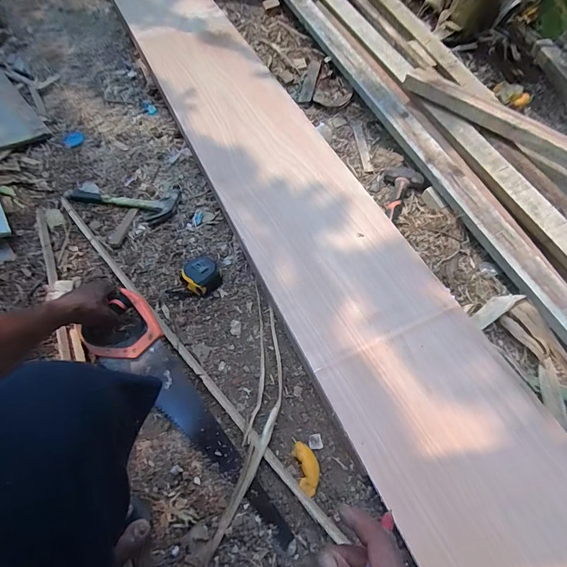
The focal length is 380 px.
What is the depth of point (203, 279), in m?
0.79
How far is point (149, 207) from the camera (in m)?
0.94
